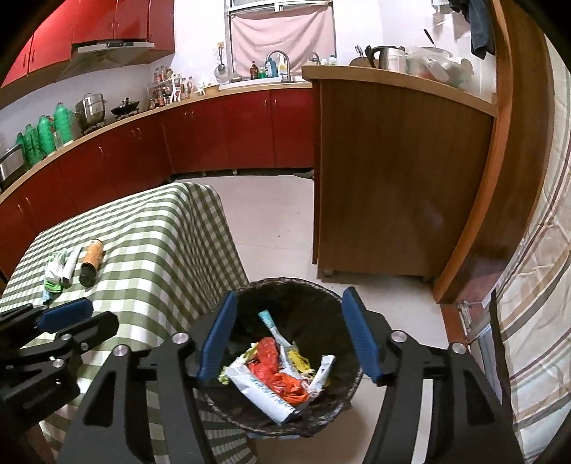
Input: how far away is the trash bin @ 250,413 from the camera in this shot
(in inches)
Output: Around 7.8in.
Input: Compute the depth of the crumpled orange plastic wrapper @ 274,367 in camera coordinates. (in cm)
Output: Maybe 26.7cm.
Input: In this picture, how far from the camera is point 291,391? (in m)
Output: It's 0.224m away.
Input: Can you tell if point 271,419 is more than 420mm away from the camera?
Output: nope
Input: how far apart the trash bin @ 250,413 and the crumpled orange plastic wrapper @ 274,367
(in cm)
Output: About 7.9cm, straight-line.
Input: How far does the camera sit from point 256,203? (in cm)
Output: Point 256,203 sits about 144.3cm away.
